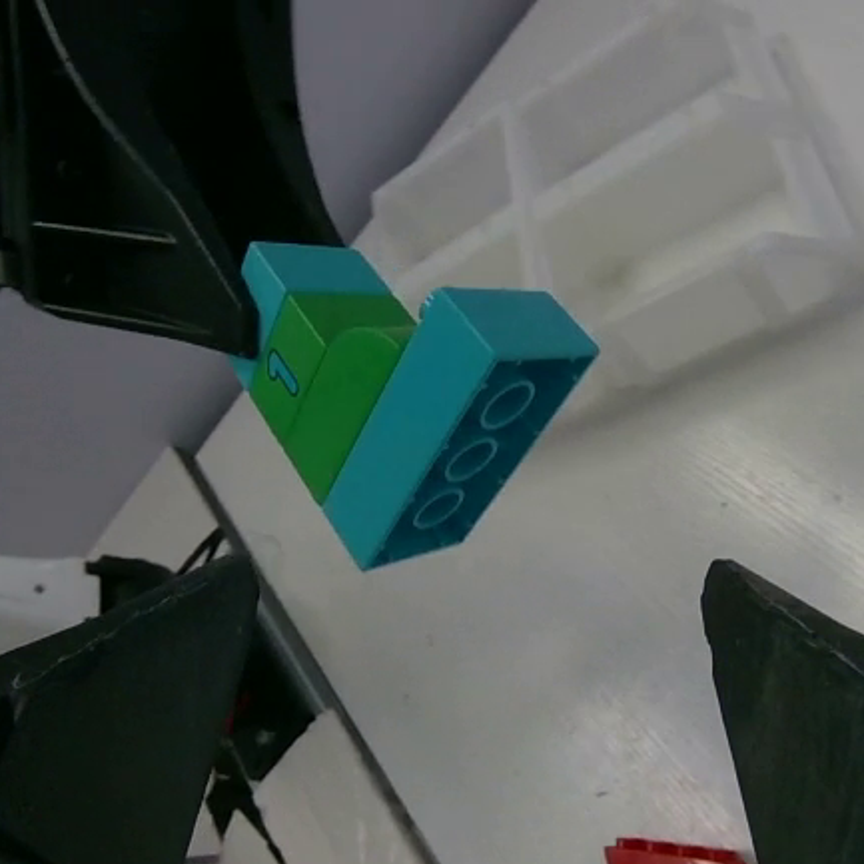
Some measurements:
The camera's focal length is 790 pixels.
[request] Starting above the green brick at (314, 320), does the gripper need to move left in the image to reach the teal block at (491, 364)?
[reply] no
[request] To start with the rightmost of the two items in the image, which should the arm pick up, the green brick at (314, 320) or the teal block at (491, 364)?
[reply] the teal block
